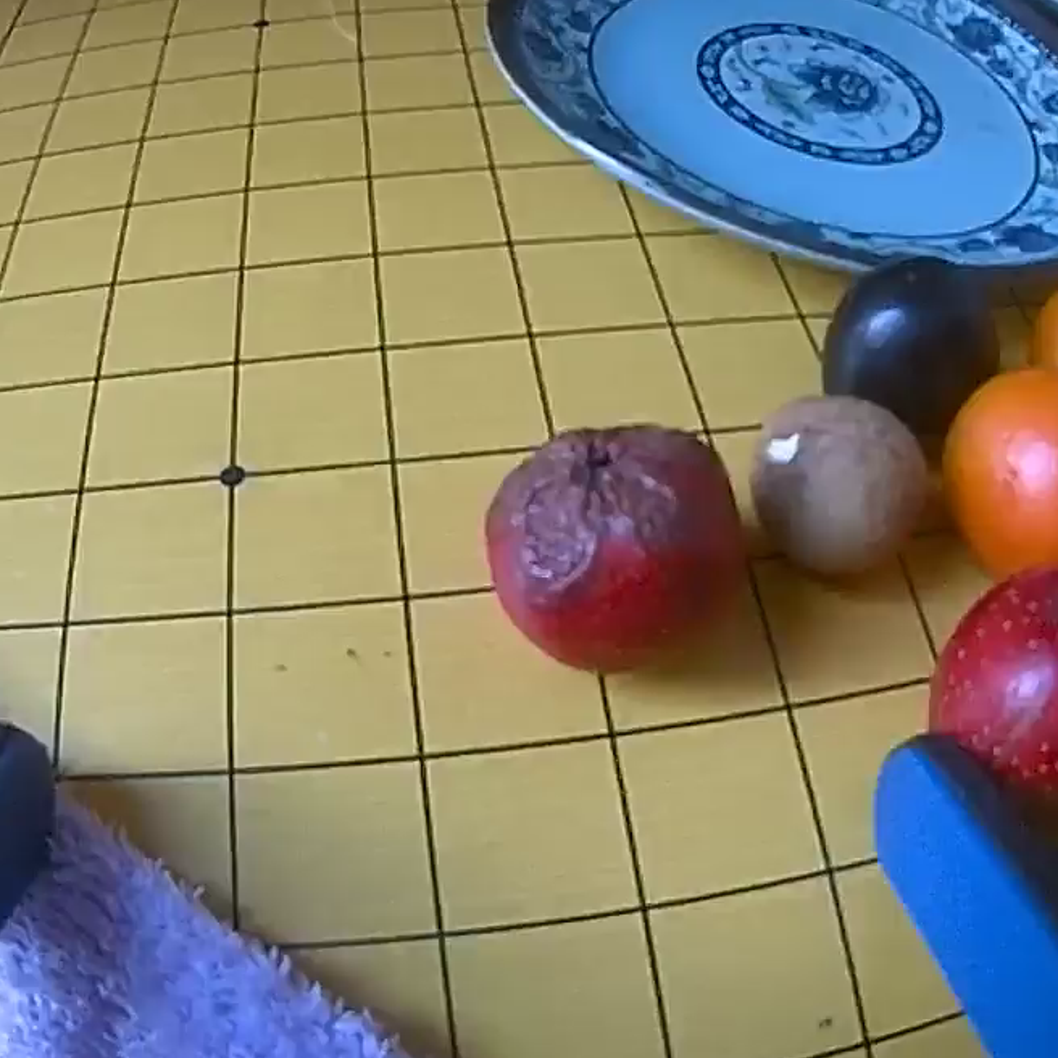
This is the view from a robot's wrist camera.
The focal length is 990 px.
[request] Is the red apple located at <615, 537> over 1.6 cm wide?
[reply] Yes
[request] If the red apple stays put, which way does the patterned plate located at <812, 86> go to reach it, right or left?
[reply] Left
[request] Looking at the patterned plate located at <812, 86>, would the dark fruit located at <910, 341> have to come closer to the camera or go farther from it to end up there?
[reply] Farther
[request] Going by the photo, to move the dark fruit located at <910, 341> to where the red apple is, would you go right or left?
[reply] Left
[request] Which is it for the red apple to reach the patterned plate located at <812, 86>: farther from the camera, or closer to it?
[reply] Farther
[request] Which way in the image, up or down, should the robot move the patterned plate located at <812, 86> to put it at the dark fruit located at <910, 341>?
[reply] Down
[request] Picture-wise, does getting the red apple to the dark fruit located at <910, 341> require moving it down or up?
[reply] Up
